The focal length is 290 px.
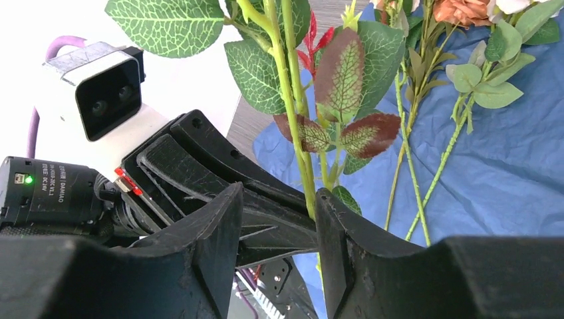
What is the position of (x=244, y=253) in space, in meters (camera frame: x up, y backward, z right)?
(-0.064, -0.196, -0.027)

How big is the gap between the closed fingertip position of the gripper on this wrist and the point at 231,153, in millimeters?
57

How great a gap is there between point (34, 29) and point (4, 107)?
142 millimetres

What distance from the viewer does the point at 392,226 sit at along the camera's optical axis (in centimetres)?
40.4

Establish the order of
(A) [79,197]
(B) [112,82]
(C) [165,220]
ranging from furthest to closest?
(A) [79,197], (C) [165,220], (B) [112,82]

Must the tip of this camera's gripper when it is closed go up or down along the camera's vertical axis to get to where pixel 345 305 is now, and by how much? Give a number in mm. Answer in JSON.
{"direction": "down", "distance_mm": 22}

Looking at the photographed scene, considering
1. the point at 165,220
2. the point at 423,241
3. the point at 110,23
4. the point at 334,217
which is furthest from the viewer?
the point at 110,23

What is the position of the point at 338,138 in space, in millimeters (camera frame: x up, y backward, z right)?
(9, -123, 23)

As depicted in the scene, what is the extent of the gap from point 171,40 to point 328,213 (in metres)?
0.085

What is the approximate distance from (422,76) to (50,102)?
385 millimetres

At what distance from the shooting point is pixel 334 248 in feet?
0.289

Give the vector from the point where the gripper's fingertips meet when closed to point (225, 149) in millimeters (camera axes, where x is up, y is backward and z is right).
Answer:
(24, -39, -35)

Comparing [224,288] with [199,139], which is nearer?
[224,288]

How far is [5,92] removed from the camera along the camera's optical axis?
1.559 feet

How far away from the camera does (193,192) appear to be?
163 millimetres

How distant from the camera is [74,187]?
20.3cm

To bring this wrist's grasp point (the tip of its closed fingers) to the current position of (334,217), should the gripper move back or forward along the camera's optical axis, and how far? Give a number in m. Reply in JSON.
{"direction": "back", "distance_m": 0.051}

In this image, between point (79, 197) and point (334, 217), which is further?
point (79, 197)

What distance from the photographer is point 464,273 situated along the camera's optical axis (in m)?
0.032

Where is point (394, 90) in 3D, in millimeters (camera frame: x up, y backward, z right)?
(102, -420, 163)

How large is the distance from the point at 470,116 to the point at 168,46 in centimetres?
34.4

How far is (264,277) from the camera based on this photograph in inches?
22.03

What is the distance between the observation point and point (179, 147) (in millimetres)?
170

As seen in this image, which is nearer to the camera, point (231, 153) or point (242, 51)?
point (242, 51)

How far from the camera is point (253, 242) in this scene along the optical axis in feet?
0.626

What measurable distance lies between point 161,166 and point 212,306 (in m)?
0.098
